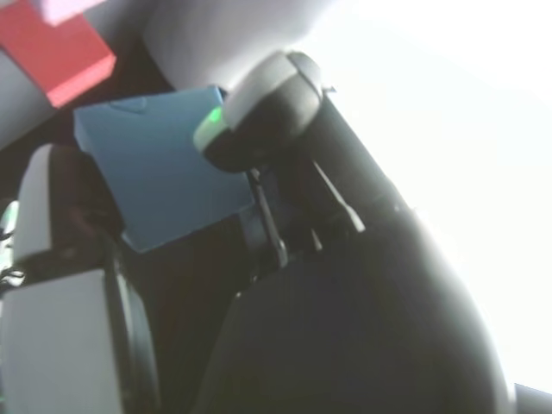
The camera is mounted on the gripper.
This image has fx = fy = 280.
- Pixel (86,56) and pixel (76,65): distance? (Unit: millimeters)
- 11 millimeters
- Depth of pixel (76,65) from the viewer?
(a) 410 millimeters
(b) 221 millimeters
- b
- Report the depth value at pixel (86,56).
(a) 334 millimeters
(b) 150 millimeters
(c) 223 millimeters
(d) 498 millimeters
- c
